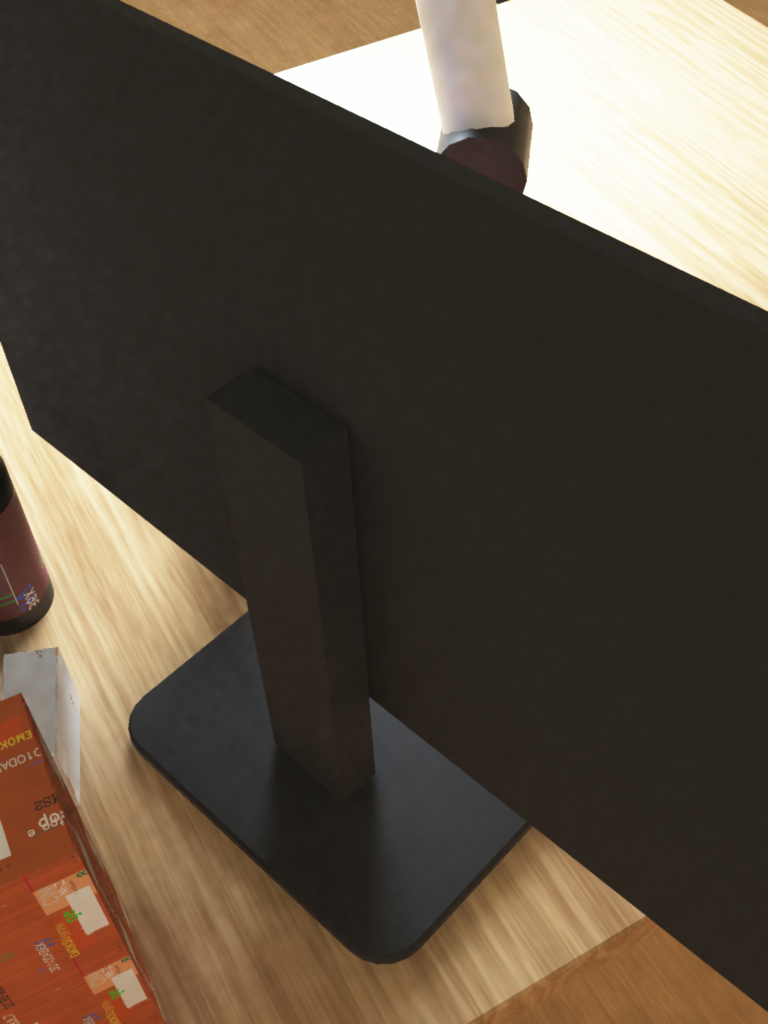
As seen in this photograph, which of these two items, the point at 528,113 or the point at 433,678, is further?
the point at 528,113

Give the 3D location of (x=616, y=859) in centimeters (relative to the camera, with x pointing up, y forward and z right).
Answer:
(-15.1, 52.7, 10.1)

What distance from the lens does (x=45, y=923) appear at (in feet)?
1.509

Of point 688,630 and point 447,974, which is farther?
point 447,974

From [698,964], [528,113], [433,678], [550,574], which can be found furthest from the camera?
[698,964]

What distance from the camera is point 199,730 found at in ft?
2.284

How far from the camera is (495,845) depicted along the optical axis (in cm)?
64.3

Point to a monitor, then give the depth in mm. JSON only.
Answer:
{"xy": [401, 487], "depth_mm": 471}

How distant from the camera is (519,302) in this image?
1.173 ft

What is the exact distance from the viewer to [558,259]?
335 millimetres

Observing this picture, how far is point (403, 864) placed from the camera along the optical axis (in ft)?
2.093

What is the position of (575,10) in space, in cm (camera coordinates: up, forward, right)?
(52.3, 126.3, 20.0)

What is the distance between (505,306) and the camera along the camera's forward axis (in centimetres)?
36.3

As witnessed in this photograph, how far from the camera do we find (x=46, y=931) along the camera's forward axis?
0.464 metres

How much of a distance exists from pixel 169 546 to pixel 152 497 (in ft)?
0.430

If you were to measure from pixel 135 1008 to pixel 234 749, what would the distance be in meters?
0.169

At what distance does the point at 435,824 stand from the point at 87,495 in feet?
1.132

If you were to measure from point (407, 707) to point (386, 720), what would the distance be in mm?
107
